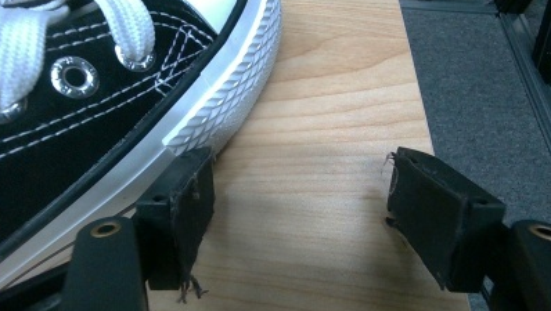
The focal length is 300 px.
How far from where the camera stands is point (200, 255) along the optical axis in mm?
104

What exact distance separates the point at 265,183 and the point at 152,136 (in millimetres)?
43

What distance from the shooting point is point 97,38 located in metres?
0.10

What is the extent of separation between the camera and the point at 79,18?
0.10m

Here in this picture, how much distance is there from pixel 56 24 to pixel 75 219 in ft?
0.21

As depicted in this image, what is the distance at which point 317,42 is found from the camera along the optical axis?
0.15 metres

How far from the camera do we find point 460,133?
2.800 feet

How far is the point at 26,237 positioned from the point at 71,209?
0.51 inches

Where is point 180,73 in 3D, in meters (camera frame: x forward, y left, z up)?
(0.106, 0.034, 0.029)

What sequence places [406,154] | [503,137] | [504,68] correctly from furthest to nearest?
[504,68]
[503,137]
[406,154]

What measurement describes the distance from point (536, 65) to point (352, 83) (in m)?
1.18

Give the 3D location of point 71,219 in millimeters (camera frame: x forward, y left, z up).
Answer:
(91, 62, -19)

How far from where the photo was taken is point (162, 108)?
0.323 ft

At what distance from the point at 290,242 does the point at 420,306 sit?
0.151 feet

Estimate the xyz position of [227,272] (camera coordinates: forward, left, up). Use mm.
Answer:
(101, 16, -40)

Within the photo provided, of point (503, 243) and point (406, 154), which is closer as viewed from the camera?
point (503, 243)

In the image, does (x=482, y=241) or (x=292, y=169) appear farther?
(x=292, y=169)

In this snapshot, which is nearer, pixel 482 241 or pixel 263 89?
pixel 482 241

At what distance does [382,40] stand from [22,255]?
0.17 meters

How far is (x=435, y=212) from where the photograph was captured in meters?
0.07

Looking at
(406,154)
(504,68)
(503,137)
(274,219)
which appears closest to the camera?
(406,154)

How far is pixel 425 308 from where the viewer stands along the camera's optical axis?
96 mm

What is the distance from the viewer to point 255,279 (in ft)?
0.33
